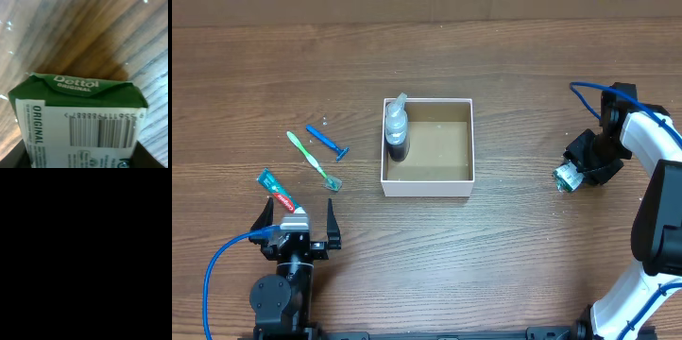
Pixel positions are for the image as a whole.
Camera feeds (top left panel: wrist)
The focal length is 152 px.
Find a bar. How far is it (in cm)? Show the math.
Position in the image: (80, 117)
Opposite edges: (18, 120), (142, 120)
Span in pixels = 142 - 18 = 124 px
True span: about 4.8 cm
Distance = focal length * true span / span in pixels = 152 * 4.8 / 124 = 5.9 cm
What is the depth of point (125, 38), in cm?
7.1
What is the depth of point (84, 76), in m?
0.082
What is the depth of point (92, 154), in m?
0.063
